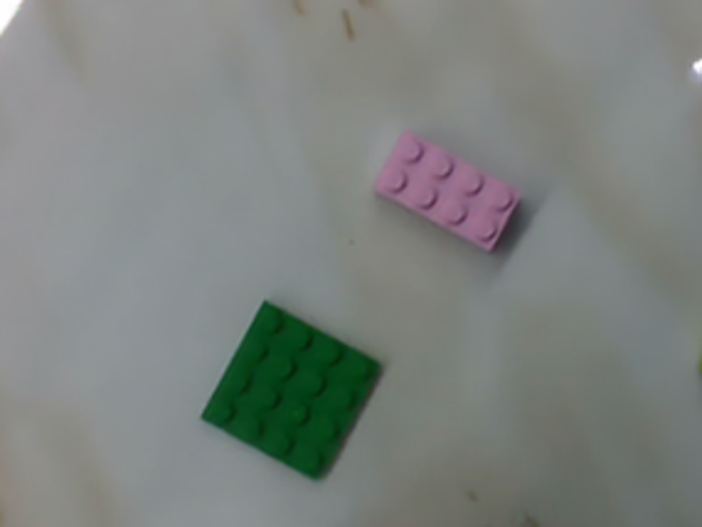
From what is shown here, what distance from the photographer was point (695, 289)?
0.263 meters

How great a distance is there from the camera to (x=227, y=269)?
0.881ft

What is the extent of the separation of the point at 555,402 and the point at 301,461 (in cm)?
6.1

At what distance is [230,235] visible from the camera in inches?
10.60

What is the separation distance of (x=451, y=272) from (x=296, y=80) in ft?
0.197

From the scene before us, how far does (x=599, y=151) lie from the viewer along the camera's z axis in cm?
26.6

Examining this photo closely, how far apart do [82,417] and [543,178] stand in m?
0.124

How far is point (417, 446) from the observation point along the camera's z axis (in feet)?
0.864

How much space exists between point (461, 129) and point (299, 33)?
0.046 m

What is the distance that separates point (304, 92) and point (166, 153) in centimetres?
3.7

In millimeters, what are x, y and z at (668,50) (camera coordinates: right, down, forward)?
(77, -52, 267)

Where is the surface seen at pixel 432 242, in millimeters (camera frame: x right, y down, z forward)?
(20, -5, 267)

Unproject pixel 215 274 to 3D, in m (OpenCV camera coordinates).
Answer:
(-0.033, 0.003, 0.269)

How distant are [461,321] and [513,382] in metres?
0.019

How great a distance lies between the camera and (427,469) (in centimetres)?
26.3

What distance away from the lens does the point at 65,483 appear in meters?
0.267

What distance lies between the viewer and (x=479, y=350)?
0.867ft

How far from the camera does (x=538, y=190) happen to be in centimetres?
26.6
